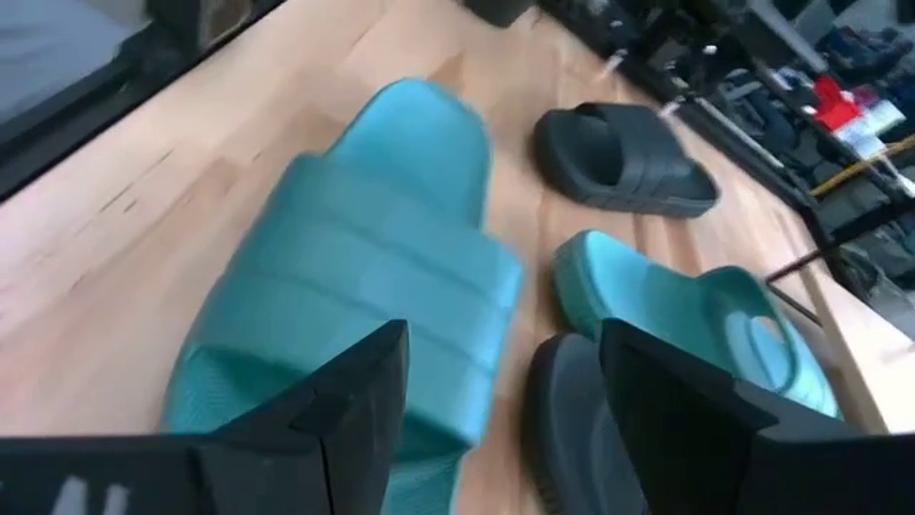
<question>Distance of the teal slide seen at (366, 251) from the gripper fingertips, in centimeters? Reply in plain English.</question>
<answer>The straight-line distance between the gripper tips and the teal slide seen at (366, 251) is 6.5 cm.</answer>
